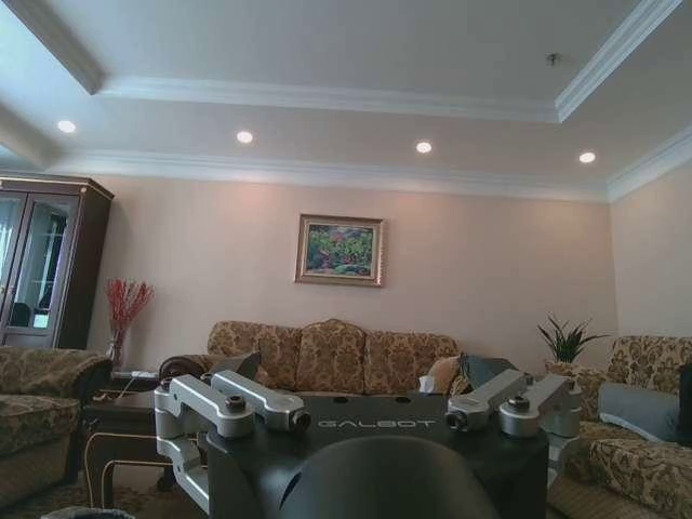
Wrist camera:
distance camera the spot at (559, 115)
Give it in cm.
306.3 cm.
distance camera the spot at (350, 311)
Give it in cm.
374.2 cm.
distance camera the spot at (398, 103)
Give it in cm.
306.8 cm.
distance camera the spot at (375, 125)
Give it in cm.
330.8 cm.
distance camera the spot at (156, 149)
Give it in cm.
390.3 cm.
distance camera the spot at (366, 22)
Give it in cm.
240.0 cm.
